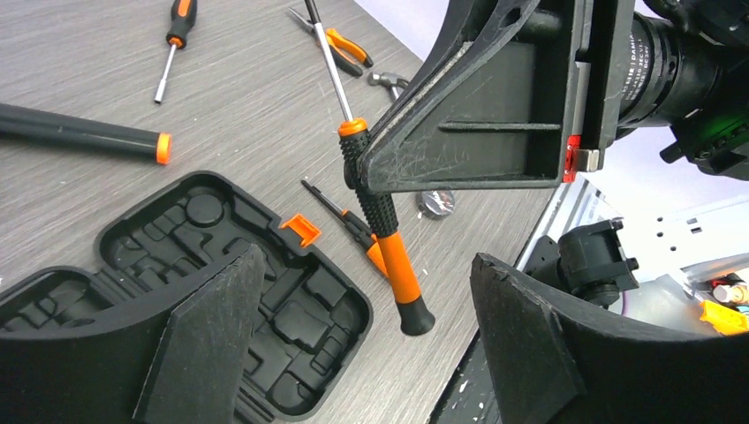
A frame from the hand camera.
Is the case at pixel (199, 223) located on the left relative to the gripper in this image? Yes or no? Yes
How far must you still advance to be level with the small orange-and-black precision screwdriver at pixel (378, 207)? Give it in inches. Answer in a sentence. In the gripper's forward direction, the gap from the tips to the small orange-and-black precision screwdriver at pixel (378, 207) measures 0.5 in.
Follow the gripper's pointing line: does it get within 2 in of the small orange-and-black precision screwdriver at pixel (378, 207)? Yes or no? Yes
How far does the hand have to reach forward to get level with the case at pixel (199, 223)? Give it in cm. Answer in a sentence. Measured along the approach axis, the fingertips are short of the case at pixel (199, 223) by 16.3 cm.
